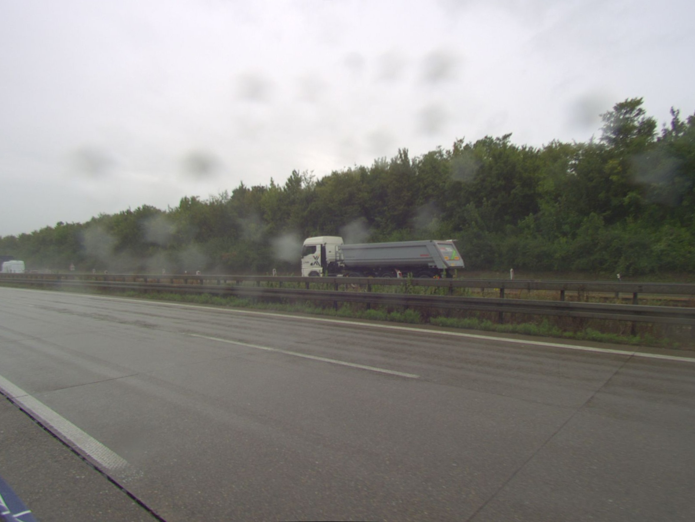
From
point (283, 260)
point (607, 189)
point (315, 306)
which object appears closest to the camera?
point (315, 306)

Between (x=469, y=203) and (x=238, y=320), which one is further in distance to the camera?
(x=469, y=203)

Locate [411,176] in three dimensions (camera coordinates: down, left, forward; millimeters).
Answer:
(-8503, -6572, 45514)

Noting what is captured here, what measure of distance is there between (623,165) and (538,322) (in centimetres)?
2946

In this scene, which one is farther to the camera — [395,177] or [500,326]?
[395,177]

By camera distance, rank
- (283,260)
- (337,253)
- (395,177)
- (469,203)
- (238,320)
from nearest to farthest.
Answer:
(238,320)
(337,253)
(469,203)
(395,177)
(283,260)

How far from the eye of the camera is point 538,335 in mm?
8993

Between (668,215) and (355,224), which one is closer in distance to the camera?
(668,215)

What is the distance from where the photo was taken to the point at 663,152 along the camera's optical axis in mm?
31331

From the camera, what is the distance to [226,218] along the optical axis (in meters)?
63.1

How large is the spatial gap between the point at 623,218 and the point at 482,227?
32.7 feet

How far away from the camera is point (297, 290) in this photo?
14551 mm

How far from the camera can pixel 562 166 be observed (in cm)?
3712

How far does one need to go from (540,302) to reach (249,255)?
1855 inches

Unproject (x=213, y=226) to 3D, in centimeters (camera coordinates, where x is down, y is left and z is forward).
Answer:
(-510, 2050, 6495)

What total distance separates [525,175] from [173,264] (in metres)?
49.9

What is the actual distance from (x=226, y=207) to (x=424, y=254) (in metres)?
46.2

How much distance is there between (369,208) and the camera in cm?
4935

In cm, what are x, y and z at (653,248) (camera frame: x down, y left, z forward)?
(-77, -1980, 2892)

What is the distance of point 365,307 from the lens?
12338 millimetres

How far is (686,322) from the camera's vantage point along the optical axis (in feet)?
28.9

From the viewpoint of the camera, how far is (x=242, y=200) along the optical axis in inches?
2461

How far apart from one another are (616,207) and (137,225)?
72.7 metres
